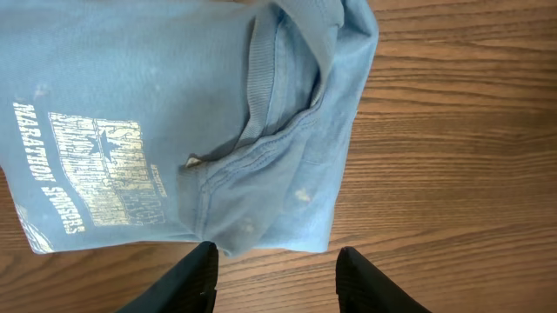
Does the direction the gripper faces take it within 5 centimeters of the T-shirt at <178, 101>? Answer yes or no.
No
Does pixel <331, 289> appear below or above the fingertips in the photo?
Below
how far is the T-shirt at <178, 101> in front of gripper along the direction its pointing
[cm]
10.1 centimeters
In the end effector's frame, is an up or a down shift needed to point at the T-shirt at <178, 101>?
Up
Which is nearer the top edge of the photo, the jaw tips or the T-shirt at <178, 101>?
The T-shirt at <178, 101>
